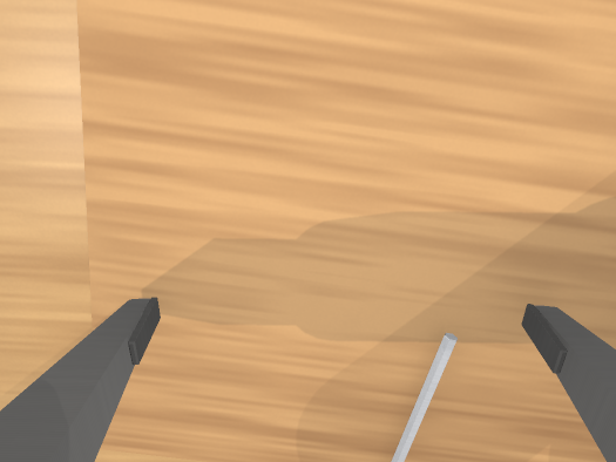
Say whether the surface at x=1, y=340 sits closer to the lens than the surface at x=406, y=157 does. No.
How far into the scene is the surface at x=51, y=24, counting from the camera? Approximately 4 inches.
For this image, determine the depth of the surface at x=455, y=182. Approximately 5 inches.
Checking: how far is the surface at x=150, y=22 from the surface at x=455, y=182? Approximately 3 inches.
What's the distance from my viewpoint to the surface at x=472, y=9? Approximately 4 inches.
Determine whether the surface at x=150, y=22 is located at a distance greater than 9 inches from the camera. No.
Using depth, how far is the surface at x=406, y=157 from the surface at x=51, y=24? Approximately 3 inches.
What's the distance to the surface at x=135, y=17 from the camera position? Approximately 4 inches.
